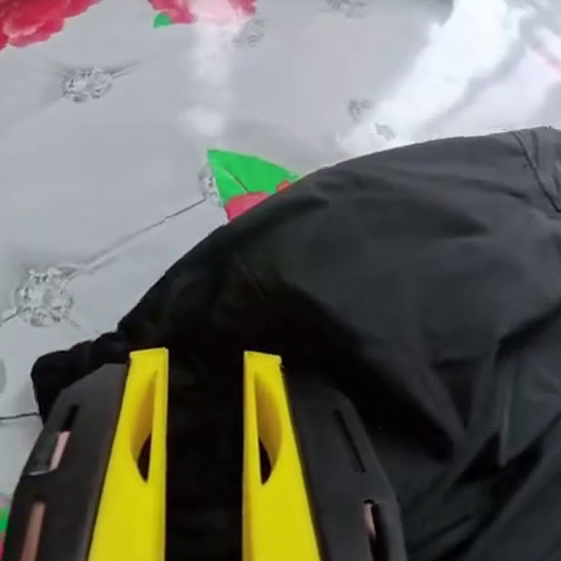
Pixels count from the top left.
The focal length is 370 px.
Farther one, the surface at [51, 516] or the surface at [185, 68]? surface at [185, 68]
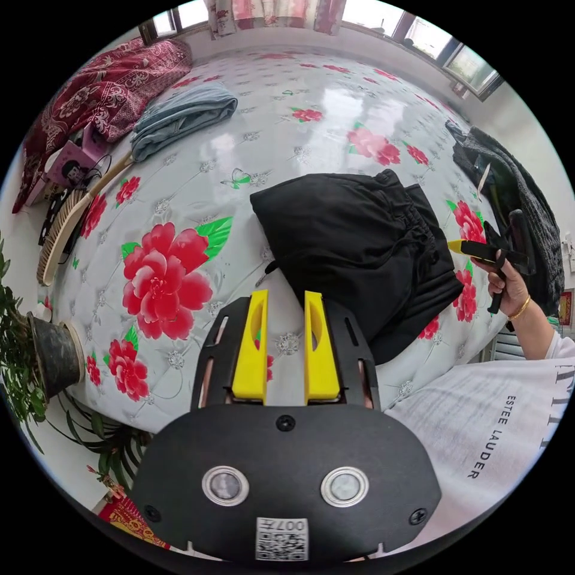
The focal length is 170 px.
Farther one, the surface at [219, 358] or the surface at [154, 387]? surface at [154, 387]
